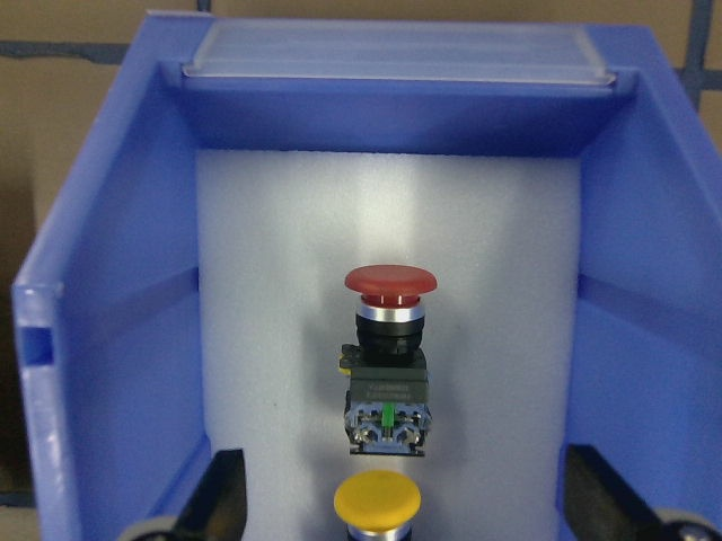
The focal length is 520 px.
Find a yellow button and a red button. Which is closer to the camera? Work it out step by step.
Yellow button: at (377, 500), depth ≈ 23.1 cm
Red button: at (387, 286), depth ≈ 20.8 cm
Compare the depths: 20.8 < 23.1
Answer: red button
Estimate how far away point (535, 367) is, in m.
0.249
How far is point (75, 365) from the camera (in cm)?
14.3
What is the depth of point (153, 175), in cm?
19.1
